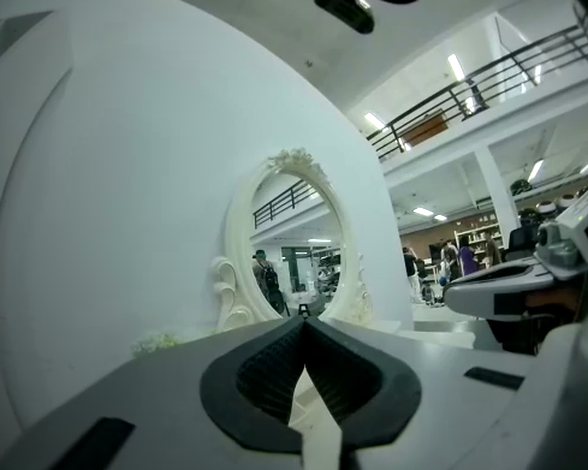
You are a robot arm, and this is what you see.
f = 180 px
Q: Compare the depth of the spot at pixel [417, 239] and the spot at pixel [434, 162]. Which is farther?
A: the spot at pixel [417, 239]
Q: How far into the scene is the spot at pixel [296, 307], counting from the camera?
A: 0.56 m
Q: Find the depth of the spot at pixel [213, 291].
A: 0.44 m
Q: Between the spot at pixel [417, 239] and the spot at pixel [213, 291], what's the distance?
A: 7.50 m
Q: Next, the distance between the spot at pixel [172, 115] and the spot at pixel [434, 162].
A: 3.29 m
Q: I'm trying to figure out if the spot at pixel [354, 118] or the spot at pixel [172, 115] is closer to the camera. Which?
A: the spot at pixel [172, 115]
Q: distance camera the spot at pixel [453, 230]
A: 5.39 m
